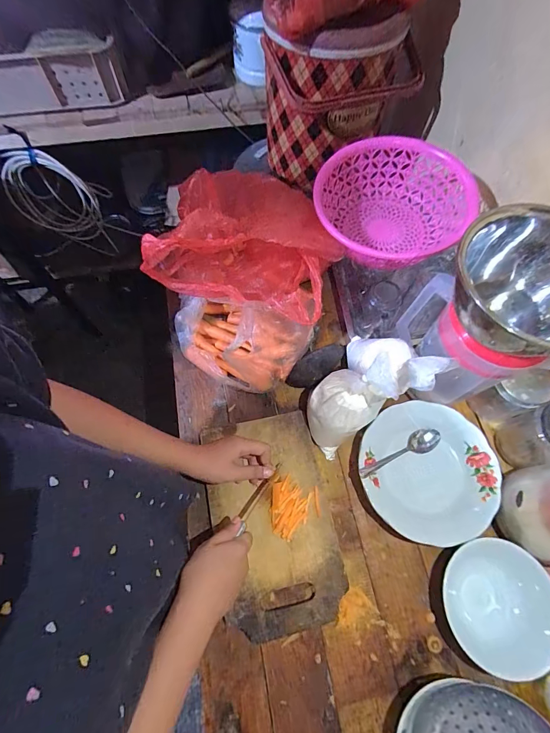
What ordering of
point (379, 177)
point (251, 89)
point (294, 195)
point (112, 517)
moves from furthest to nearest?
1. point (251, 89)
2. point (379, 177)
3. point (294, 195)
4. point (112, 517)

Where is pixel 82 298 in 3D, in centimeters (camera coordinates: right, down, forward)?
(-79.4, -28.0, 145.9)

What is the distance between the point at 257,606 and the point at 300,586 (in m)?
0.065

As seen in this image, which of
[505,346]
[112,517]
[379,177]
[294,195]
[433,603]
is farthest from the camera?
[379,177]

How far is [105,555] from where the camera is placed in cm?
27.2

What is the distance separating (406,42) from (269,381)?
0.673 m

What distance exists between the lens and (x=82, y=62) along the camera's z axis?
0.854 metres

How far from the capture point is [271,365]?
0.626 meters

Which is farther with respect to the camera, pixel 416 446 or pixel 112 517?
pixel 416 446

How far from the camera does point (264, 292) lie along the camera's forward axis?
62.9cm

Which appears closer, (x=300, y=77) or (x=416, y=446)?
(x=416, y=446)

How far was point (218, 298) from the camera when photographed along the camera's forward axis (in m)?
0.585

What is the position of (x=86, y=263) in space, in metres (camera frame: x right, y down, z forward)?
(-0.738, -0.402, 1.386)

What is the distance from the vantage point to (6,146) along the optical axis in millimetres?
963

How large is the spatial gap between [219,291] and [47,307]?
122.8 centimetres

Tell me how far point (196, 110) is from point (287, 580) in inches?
45.36

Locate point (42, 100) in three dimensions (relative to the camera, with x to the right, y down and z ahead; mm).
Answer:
(-608, -695, 926)

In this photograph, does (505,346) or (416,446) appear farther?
(416,446)

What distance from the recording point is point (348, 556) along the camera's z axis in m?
0.533

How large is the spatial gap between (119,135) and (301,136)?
588 mm

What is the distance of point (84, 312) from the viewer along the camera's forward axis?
146.9 centimetres

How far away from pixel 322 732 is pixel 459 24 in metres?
1.218

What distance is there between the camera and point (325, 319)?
69.9 centimetres
